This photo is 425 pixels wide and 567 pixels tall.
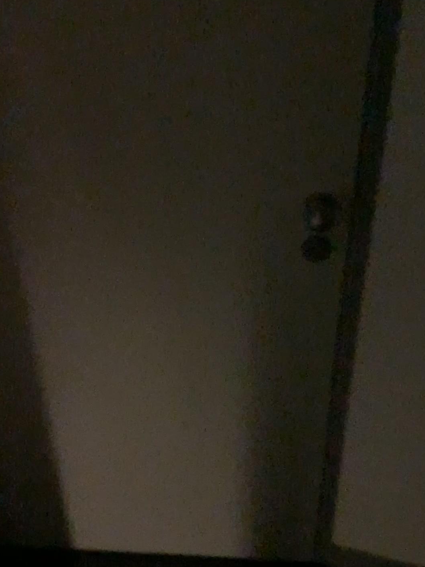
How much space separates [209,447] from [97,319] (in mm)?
415

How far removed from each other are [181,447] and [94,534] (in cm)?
42

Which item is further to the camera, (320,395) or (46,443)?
(46,443)

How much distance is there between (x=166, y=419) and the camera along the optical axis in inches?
57.9

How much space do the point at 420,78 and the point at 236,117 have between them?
296 millimetres

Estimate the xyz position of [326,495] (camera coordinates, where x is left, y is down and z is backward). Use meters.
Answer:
(-0.28, 0.51, -1.57)

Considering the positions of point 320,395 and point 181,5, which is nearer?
point 181,5

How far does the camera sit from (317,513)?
160cm

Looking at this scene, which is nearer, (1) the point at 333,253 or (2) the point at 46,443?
(1) the point at 333,253

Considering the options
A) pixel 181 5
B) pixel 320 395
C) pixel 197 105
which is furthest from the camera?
pixel 320 395

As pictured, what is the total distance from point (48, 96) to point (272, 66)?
1.23 ft

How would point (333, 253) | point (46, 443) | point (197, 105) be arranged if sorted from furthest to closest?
point (46, 443)
point (333, 253)
point (197, 105)

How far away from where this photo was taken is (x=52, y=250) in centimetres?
126

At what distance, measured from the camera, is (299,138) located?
112 centimetres

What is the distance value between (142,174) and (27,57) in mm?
265

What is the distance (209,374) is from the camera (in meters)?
1.39

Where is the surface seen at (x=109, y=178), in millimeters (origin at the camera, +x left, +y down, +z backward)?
(184, -188, -1175)

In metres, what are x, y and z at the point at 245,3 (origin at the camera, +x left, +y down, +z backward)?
(-0.05, -0.42, -1.01)

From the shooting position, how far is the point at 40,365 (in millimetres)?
1415

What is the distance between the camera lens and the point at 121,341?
1363mm

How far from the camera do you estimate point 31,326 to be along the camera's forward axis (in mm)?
1360

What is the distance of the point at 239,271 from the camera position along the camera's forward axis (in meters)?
1.25

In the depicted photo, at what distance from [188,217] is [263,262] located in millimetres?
167
